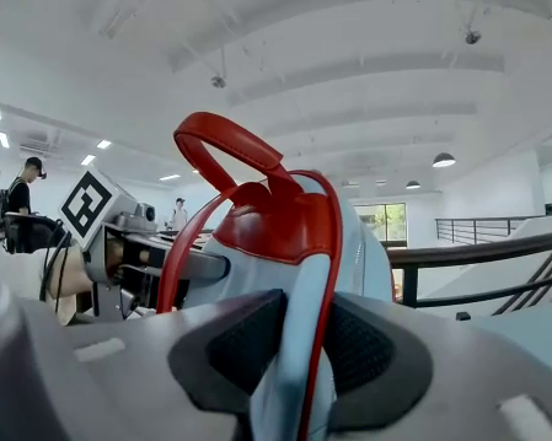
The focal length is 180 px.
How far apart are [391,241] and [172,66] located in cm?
950.4

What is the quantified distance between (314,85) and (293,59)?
29.56 inches

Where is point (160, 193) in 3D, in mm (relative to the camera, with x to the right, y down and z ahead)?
(-5562, -1172, 8305)

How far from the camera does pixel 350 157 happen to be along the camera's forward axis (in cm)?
631.6

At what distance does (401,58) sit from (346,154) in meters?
3.992

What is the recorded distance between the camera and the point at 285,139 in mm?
5393

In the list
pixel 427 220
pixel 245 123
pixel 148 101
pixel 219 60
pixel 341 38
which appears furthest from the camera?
pixel 427 220

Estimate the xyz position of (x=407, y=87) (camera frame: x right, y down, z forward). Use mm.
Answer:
(2784, -2846, 2773)

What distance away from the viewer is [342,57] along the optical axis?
2.382m

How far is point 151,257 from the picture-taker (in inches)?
7.31

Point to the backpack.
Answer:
(277, 231)

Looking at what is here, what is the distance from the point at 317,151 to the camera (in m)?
5.960

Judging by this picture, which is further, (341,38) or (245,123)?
(245,123)

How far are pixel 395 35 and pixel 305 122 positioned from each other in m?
3.131

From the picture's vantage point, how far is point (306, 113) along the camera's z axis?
420.9cm

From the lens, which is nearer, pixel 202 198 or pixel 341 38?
pixel 341 38

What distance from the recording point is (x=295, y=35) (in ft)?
6.622

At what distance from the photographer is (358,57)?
7.633 feet
